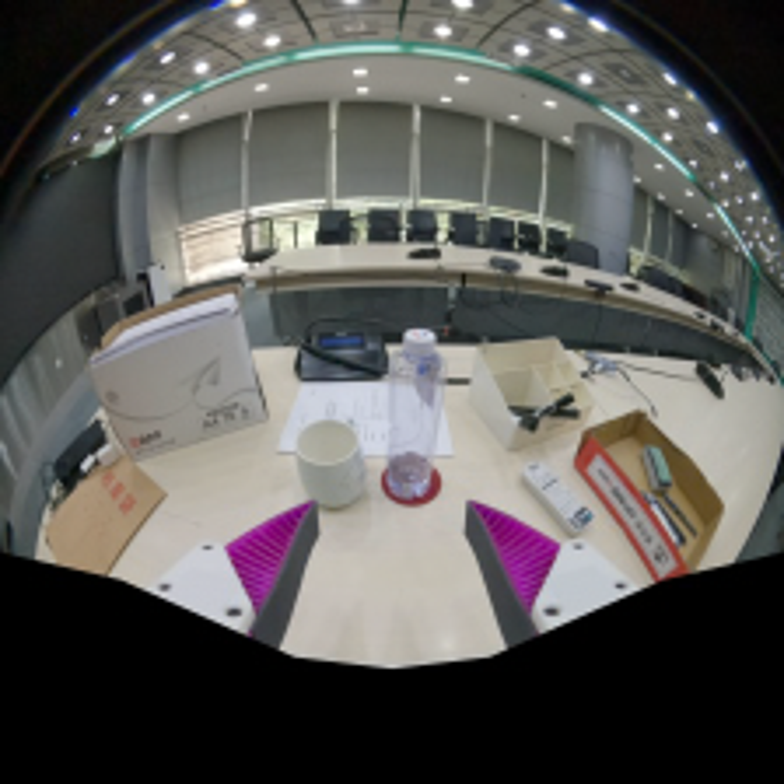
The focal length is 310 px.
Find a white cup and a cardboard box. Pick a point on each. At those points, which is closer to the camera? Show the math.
White cup: pixel (341, 470), depth ≈ 35.4 cm
Cardboard box: pixel (607, 460), depth ≈ 39.1 cm
Comparison: 35.4 < 39.1
Closer: white cup
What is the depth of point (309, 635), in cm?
24.8
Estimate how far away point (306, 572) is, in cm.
31.9
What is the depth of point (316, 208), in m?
4.169
